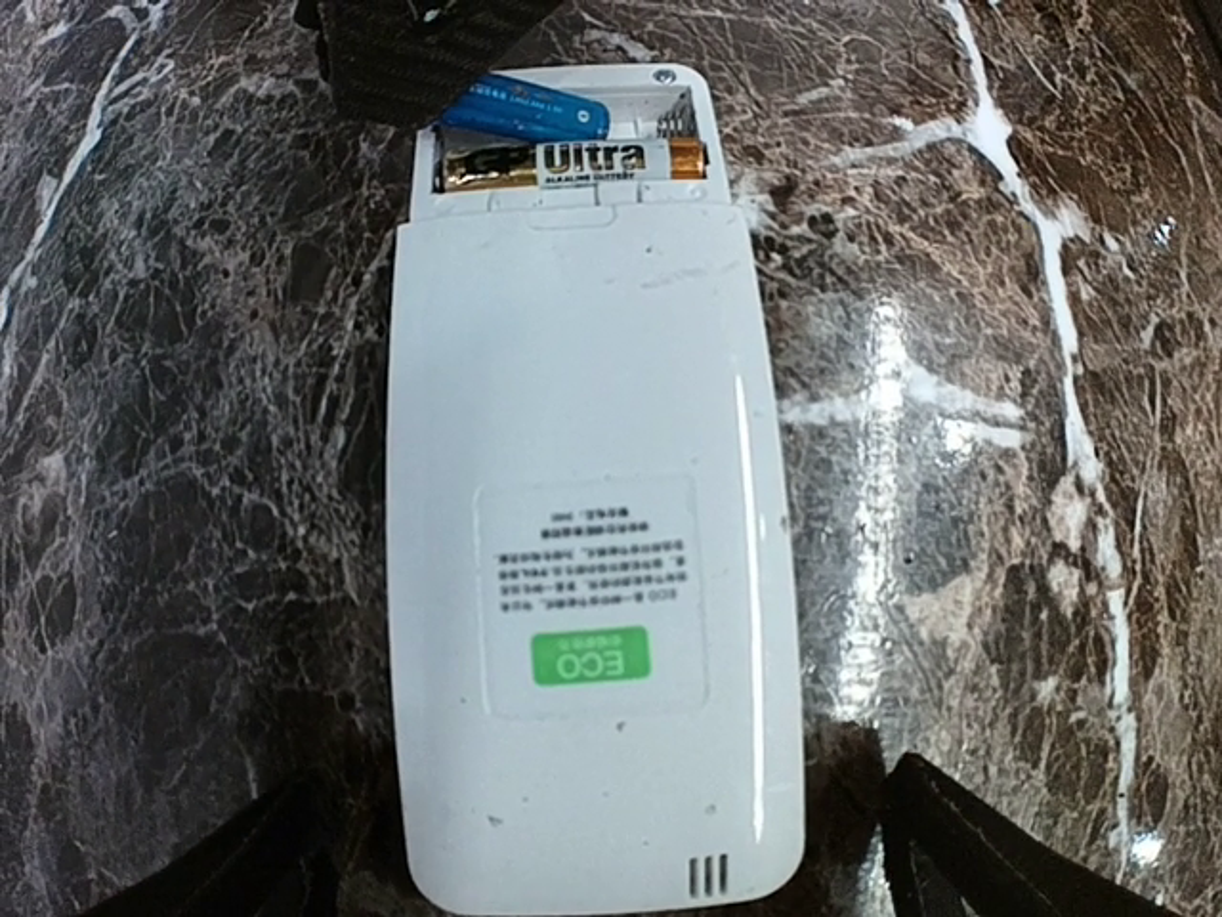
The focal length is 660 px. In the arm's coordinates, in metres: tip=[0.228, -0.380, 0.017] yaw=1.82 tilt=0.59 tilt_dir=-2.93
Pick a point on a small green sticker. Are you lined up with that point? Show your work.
Small green sticker: pixel (579, 658)
Spot straight below the gripper: (610, 808)
Gap right in the image: about -0.004 m
Gap up in the image: about 0.027 m
Image right, in the arm's axes = (cos(yaw), sin(yaw)) = (cos(1.82), sin(1.82)) = (-0.247, 0.969)
Image up, in the arm's axes = (-sin(yaw), cos(yaw)) = (-0.969, -0.247)
Move = gap right * image right + gap up * image up = -0.004 * (-0.247, 0.969) + 0.027 * (-0.969, -0.247) = (-0.025, -0.011) m
New position = tip + move = (0.228, -0.380) + (-0.025, -0.011) = (0.203, -0.391) m
Distance to move = sqrt((-0.025)^2 + (-0.011)^2) = 0.027 m
Lined up (within 0.02 m)? 0.027 >= 0.02, so no
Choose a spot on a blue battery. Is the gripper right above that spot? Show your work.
Blue battery: pixel (503, 106)
Spot straight below the gripper: (610, 808)
Gap right in the image: about -0.016 m
Gap up in the image: about 0.111 m
Image right, in the arm's axes = (cos(yaw), sin(yaw)) = (cos(1.82), sin(1.82)) = (-0.247, 0.969)
Image up, in the arm's axes = (-sin(yaw), cos(yaw)) = (-0.969, -0.247)
Move = gap right * image right + gap up * image up = -0.016 * (-0.247, 0.969) + 0.111 * (-0.969, -0.247) = (-0.104, -0.043) m
New position = tip + move = (0.228, -0.380) + (-0.104, -0.043) = (0.124, -0.423) m
Distance to move = sqrt((-0.104)^2 + (-0.043)^2) = 0.113 m
Lined up (within 0.02 m)? 0.113 >= 0.02, so no
